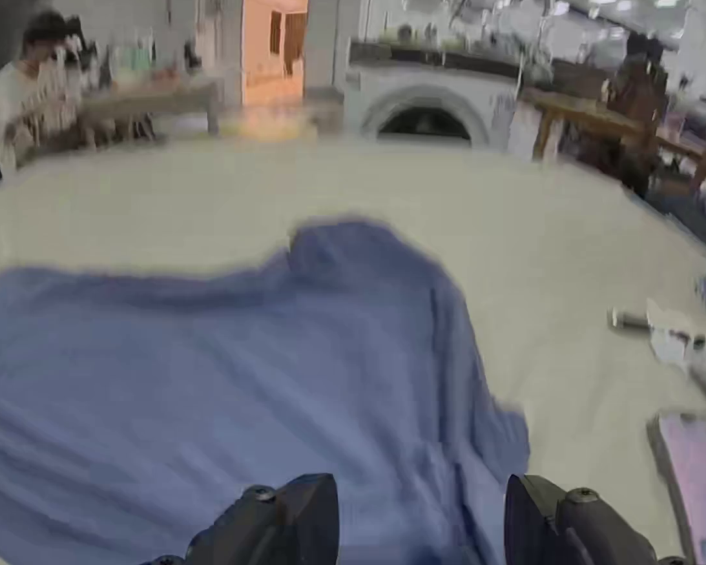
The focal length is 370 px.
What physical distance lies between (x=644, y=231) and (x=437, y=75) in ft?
2.765

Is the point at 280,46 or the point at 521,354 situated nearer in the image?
the point at 521,354

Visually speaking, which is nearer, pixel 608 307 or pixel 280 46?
pixel 608 307

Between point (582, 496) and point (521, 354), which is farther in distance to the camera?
point (521, 354)

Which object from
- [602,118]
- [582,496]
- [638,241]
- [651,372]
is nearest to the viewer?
[582,496]

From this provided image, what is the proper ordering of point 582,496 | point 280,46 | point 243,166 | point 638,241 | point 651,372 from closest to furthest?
point 582,496, point 651,372, point 638,241, point 243,166, point 280,46

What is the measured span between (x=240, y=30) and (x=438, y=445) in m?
6.754

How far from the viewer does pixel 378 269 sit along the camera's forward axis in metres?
0.368

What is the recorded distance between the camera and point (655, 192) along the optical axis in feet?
3.502

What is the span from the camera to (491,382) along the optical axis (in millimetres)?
261

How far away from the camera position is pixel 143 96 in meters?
0.966

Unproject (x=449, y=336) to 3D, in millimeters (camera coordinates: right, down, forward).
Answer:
(78, 43, 286)

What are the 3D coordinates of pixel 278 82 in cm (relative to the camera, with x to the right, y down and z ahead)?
(-138.3, -342.1, 576.3)

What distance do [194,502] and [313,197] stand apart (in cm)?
45.9

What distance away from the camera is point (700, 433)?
0.187 meters

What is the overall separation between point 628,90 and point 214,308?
4.705 ft

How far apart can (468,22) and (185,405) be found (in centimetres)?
769.9

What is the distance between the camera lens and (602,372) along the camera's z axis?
26.3 centimetres

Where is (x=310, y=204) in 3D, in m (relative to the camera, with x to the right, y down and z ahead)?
(-0.064, -0.115, 0.538)

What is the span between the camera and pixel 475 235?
0.465m

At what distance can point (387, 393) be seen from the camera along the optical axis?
25.2cm

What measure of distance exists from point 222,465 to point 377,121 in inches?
48.45

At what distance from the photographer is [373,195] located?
1.866ft
